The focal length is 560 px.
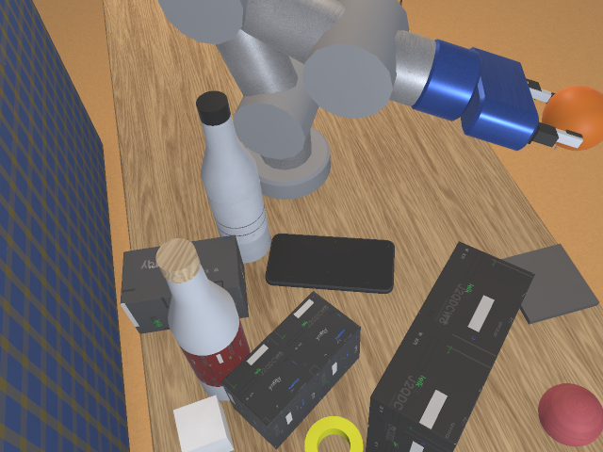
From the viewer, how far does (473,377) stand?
0.38 meters

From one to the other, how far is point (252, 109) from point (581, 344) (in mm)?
442

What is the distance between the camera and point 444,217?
712mm

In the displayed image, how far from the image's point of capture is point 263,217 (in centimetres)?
65.1

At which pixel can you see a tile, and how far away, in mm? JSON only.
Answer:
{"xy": [552, 284], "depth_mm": 637}

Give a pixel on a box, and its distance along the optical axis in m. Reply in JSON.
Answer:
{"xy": [293, 368], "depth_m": 0.527}

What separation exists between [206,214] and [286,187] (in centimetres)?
11.3

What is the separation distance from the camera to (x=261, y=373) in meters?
0.53

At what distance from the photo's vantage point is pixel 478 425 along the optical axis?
1.828ft

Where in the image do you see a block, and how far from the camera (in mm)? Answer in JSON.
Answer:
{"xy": [203, 427], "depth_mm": 531}

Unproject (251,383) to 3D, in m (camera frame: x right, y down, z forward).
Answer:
(-0.047, 0.146, 0.521)

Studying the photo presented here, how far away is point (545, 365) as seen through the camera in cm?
58.9

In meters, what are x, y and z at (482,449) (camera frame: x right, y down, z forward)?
(0.175, 0.216, 0.543)

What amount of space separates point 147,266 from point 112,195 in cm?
108.1

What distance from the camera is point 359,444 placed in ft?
1.75

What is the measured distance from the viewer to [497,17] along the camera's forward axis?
78.90 inches

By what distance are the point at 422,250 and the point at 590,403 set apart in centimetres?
24.7

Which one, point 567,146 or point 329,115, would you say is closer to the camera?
point 567,146

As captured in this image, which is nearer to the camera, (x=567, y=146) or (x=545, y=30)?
(x=567, y=146)

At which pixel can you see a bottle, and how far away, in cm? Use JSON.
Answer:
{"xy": [202, 317], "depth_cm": 46.3}

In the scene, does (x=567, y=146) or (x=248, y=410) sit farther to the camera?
(x=567, y=146)
